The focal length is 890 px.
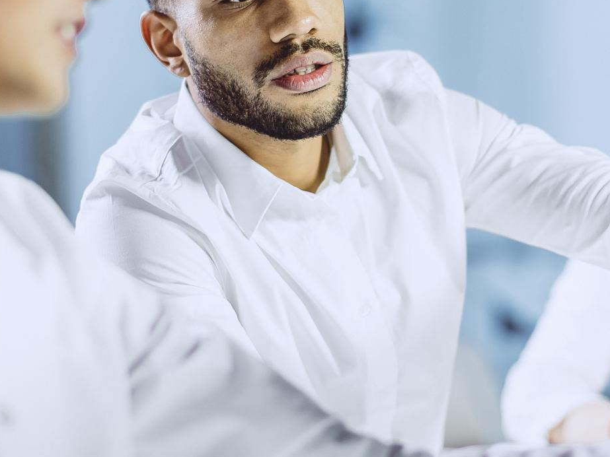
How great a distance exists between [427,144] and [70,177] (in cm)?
50

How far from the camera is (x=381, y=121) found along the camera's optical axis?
1322 mm

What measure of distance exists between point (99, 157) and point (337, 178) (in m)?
0.32

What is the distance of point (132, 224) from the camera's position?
111cm

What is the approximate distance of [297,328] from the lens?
3.82 feet

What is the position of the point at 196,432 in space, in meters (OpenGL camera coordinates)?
(-0.10, -0.19, -0.84)

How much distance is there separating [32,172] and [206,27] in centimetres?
27

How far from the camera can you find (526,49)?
58.3 inches

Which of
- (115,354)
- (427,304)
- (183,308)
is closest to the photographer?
(115,354)

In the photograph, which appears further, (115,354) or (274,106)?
(274,106)

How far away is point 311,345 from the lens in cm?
117

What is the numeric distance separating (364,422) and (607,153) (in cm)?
56

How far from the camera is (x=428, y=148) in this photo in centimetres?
130

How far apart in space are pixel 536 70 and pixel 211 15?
2.11ft

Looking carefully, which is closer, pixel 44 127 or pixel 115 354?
pixel 115 354

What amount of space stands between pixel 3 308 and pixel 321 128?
1.65ft

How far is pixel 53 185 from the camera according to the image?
43.5 inches

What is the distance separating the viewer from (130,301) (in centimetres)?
87

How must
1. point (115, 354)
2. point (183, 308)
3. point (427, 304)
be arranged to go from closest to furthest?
point (115, 354) → point (183, 308) → point (427, 304)

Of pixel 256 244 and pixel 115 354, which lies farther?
pixel 256 244

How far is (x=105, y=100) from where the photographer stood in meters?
1.21

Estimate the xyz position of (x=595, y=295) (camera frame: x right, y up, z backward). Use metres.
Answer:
(0.56, -0.13, -1.66)

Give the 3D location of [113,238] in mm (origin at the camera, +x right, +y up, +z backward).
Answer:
(-231, -12, -1109)
